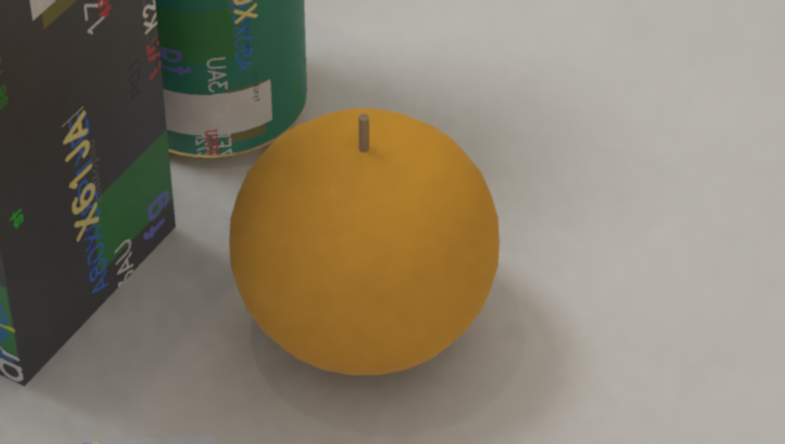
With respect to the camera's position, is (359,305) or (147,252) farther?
(147,252)

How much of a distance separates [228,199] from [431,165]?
9.4 cm

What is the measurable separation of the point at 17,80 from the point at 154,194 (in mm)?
84

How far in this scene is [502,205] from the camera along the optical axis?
0.578 meters

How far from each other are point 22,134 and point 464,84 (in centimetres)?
16.8

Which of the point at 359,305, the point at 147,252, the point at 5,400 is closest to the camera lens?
the point at 359,305

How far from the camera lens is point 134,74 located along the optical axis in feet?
1.708

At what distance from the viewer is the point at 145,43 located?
1.705 feet

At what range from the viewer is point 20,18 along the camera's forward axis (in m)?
0.467

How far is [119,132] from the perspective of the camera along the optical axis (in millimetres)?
525

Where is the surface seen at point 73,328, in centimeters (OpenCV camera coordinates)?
(-8.2, 2.7, 54.0)

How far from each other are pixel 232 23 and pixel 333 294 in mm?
96

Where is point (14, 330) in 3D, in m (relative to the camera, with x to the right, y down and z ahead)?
(-0.092, 0.027, 0.514)

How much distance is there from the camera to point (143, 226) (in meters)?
0.554

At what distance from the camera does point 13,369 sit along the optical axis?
52.6cm

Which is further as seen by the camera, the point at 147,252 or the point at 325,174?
the point at 147,252

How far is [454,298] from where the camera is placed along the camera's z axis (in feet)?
1.647

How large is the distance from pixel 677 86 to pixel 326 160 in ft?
0.500

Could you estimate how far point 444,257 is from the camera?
49.7 cm

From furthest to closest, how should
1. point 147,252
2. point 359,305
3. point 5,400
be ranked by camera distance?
point 147,252 → point 5,400 → point 359,305

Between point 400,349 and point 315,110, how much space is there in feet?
0.399

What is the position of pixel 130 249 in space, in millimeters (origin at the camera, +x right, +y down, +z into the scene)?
(-68, 7, 552)
